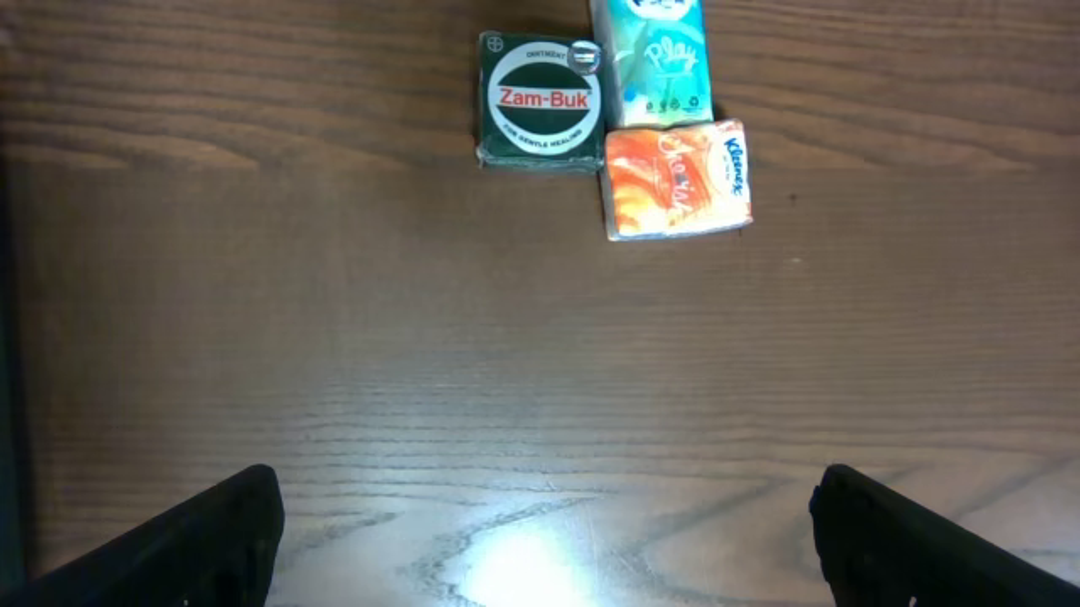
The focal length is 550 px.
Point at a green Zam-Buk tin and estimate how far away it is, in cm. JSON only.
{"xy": [542, 112], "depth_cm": 26.9}
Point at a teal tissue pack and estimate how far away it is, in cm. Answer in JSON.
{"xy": [650, 31], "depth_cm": 26.8}
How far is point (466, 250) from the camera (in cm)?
29.1
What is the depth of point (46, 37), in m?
0.263
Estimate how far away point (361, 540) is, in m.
0.288
